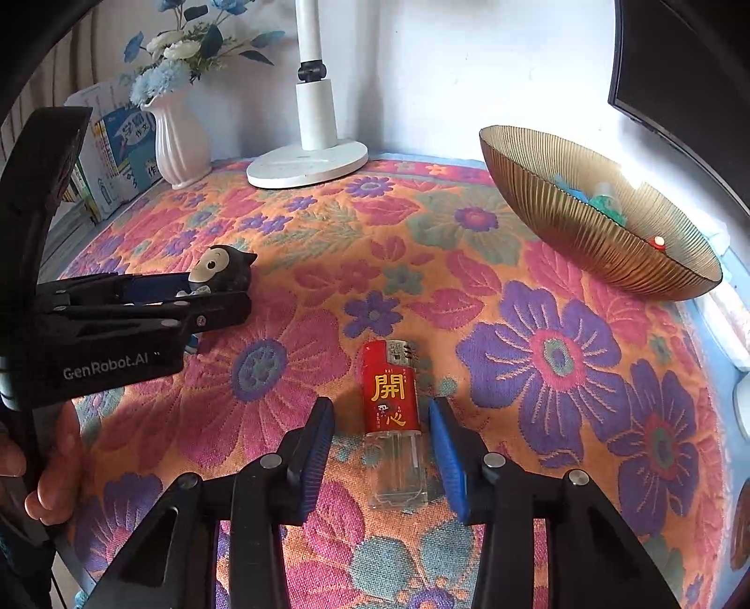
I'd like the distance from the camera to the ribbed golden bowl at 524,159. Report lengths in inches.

10.2 inches.

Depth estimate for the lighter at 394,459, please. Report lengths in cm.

11.1 centimeters.

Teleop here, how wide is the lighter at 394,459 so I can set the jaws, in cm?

2.2 centimeters.

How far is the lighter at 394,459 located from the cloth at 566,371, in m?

0.104 meters.

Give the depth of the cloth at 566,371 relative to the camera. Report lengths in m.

0.134 meters.

